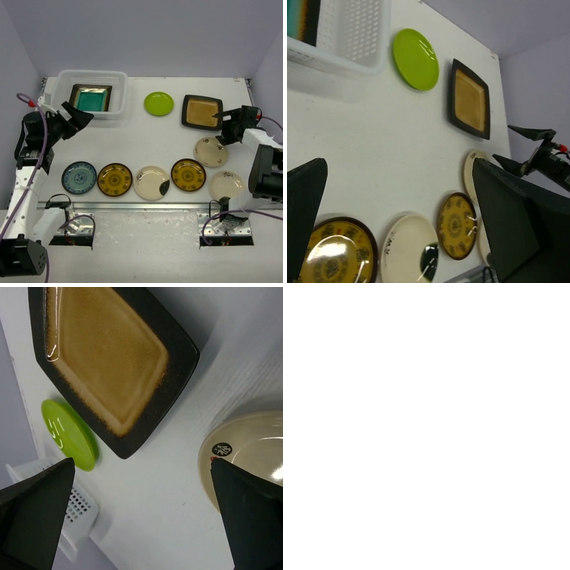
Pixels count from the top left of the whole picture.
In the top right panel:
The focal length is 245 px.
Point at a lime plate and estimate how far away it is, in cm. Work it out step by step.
Position in the image: (415, 59)
Opposite edges: (400, 30), (430, 89)
Apparent size = sqrt((430 - 400)**2 + (89 - 30)**2) = 66 px
Real size ~ 15.0 cm
Distance from the camera = focal length * real size / apparent size = 245 * 15.0 / 66 = 55.7 cm
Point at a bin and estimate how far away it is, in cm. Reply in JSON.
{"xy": [357, 40], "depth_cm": 40.8}
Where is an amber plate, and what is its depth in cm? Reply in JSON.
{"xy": [469, 99], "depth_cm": 71.5}
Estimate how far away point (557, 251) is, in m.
0.07
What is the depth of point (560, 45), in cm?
84.0
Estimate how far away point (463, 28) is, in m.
0.78
